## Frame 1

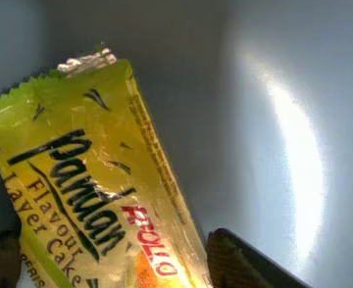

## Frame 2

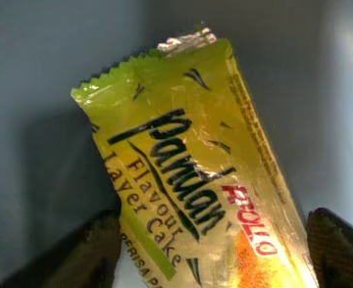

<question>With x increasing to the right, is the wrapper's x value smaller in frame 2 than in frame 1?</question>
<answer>no</answer>
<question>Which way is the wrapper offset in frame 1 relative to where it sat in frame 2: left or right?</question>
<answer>left</answer>
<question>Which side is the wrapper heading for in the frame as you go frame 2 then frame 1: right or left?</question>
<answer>left</answer>
